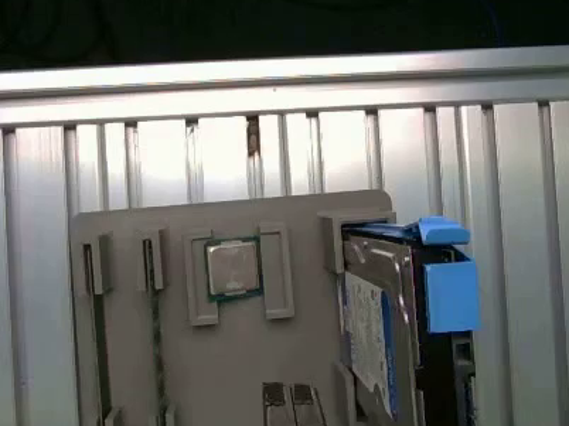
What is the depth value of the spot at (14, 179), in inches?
~14.2 inches
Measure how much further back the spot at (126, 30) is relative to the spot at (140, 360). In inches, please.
~31.8 inches
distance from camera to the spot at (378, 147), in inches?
~15.0 inches
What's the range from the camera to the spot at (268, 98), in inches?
~14.7 inches
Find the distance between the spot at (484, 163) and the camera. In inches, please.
~15.2 inches
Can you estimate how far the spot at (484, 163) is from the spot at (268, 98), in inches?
~6.1 inches
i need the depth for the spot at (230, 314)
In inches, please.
~14.3 inches
